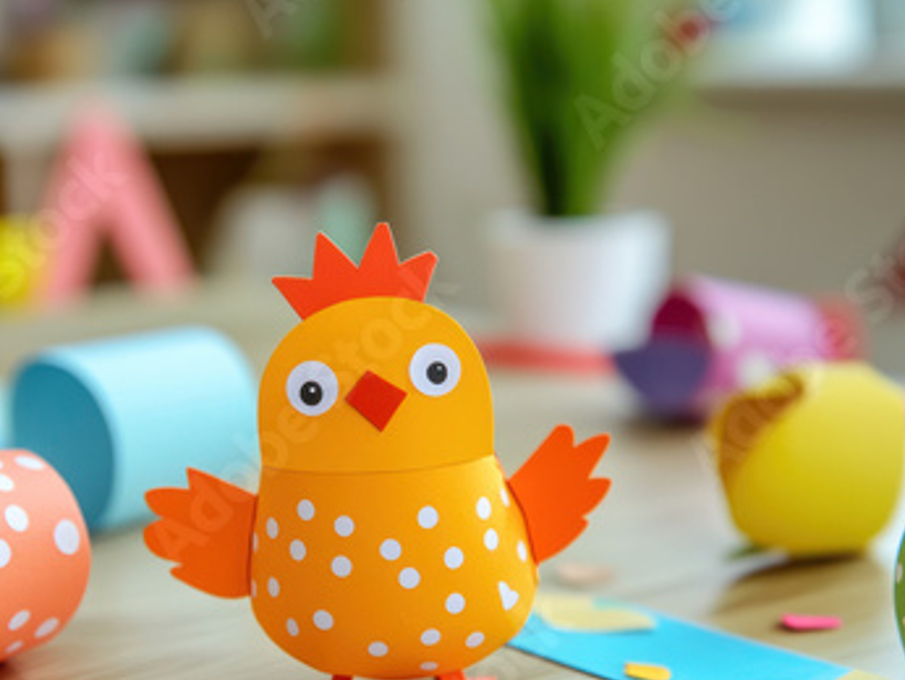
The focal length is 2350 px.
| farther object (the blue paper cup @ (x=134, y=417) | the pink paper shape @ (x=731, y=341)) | The pink paper shape. |
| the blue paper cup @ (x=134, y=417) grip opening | 59 mm. |
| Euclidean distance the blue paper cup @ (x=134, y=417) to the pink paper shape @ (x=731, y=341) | 241 mm. |
